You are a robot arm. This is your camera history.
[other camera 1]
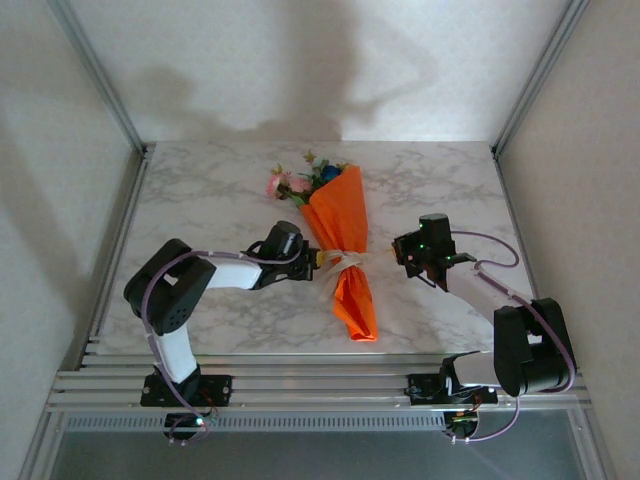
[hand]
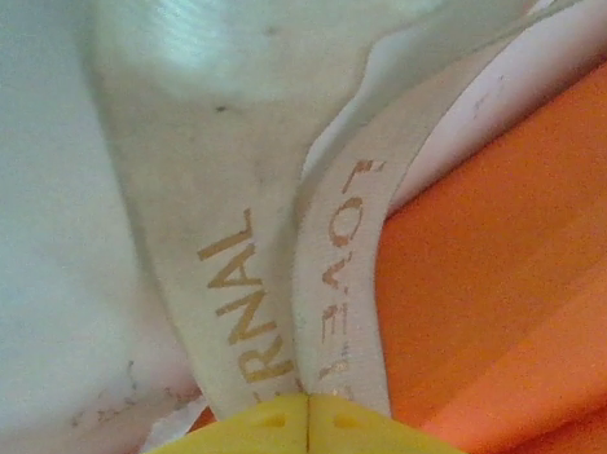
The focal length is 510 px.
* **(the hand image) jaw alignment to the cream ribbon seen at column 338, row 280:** 0.2 in to the right; 1.1 in up
